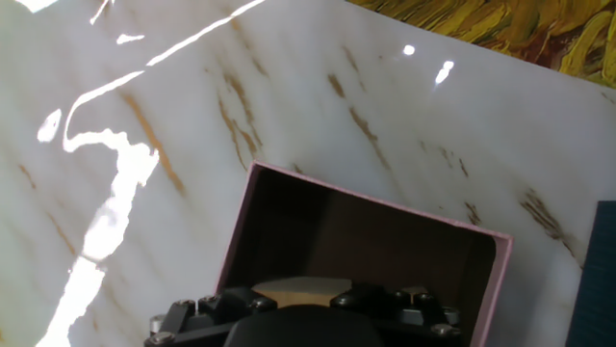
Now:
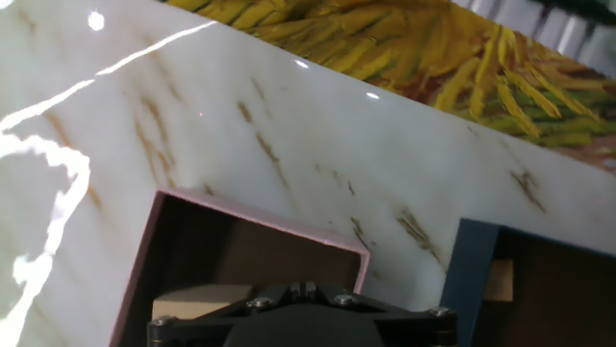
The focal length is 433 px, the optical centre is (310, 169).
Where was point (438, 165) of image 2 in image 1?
[567, 138]
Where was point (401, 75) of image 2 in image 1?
[518, 35]
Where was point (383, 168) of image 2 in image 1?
[501, 143]
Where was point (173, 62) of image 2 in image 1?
[256, 33]
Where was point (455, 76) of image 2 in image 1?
[582, 34]
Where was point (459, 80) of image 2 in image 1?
[587, 39]
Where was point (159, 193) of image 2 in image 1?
[255, 166]
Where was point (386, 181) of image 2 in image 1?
[505, 159]
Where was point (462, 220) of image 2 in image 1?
[600, 204]
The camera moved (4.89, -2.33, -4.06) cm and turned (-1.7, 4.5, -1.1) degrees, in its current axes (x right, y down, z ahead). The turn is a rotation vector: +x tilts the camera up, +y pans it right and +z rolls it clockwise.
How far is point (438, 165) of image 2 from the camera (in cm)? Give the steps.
In image 1: (567, 138)
Lens distortion: small
With the camera's turn undone = (567, 138) rotated by (1.7, -4.5, 1.1) degrees = (524, 131)
Parallax in x = 524 − 438 = 86 px
Pixels from centre = 524 − 310 = 214 px
Depth = (focal length × move right − pixels from centre × move ahead) / parallax = (433 × 4.89 − 214 × (-4.06)) / 86 = (2117.37 − (-868.84)) / 86 = 2986.21 / 86 = 34.7 cm
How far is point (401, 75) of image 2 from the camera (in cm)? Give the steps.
In image 1: (518, 35)
Lens distortion: small
With the camera's turn undone = (518, 35) rotated by (1.7, -4.5, 1.1) degrees = (482, 29)
Parallax in x = 482 − 401 = 81 px
Pixels from centre = 482 − 310 = 172 px
Depth = (focal length × move right − pixels from centre × move ahead) / parallax = (433 × 4.89 − 172 × (-4.06)) / 81 = (2117.37 − (-698.32)) / 81 = 2815.69 / 81 = 34.8 cm
